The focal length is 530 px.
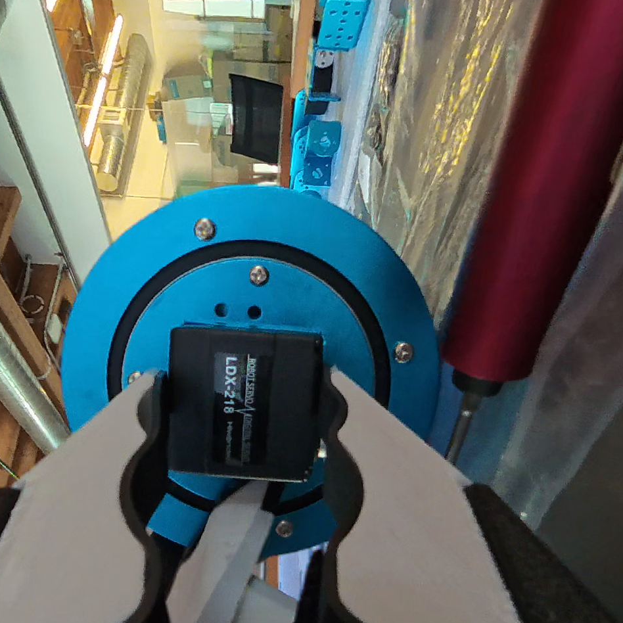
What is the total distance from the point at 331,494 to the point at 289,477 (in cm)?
3.7

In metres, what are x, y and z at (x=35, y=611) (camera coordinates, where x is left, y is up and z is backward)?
(0.037, -0.040, -0.059)

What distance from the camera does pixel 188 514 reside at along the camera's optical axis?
167mm

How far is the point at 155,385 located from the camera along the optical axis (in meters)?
0.12

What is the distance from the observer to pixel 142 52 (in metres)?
4.56

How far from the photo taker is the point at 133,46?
14.868ft

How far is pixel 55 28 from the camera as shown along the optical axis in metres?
4.49

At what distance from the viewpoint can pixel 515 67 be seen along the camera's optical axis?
14.8cm

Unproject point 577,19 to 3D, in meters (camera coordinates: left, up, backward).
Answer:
(-0.036, 0.038, -0.091)

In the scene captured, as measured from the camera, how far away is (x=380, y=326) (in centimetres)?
16.3

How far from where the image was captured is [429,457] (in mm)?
99

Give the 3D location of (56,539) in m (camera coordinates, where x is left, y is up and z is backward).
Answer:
(0.039, -0.035, -0.071)

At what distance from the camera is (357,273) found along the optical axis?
0.16 m

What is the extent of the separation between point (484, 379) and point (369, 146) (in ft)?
0.62
